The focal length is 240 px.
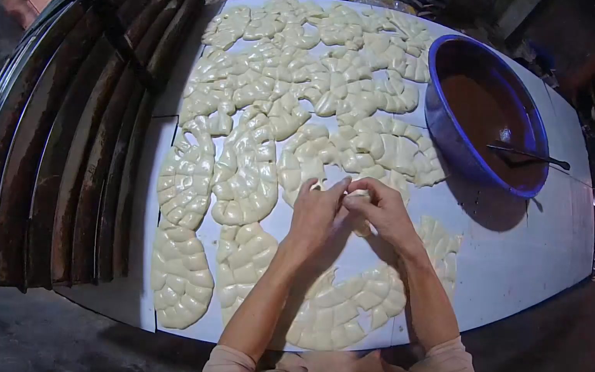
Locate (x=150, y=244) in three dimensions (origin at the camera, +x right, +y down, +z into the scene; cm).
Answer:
(-30.1, 11.5, 40.7)

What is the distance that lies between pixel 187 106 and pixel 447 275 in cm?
70.4

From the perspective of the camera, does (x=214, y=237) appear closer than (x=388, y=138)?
Yes

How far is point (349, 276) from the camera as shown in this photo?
1.347ft

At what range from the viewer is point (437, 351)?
259 mm

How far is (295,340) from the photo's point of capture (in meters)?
0.373

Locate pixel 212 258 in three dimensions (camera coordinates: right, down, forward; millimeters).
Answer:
(-161, 136, 414)

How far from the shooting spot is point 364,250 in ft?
1.391

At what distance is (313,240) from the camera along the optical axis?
331mm

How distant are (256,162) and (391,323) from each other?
0.427 m

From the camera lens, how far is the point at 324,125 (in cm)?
48.4

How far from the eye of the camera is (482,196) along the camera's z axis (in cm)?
47.1

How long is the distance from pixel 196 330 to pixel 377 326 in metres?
0.362

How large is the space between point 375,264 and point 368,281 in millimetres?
34

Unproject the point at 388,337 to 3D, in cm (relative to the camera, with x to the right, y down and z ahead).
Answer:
(18.8, 30.4, 38.4)

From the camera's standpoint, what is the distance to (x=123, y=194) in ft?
1.313

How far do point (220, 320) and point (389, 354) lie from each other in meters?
0.356

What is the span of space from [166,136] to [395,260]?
560mm

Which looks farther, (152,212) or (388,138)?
(388,138)

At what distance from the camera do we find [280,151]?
47.1 cm
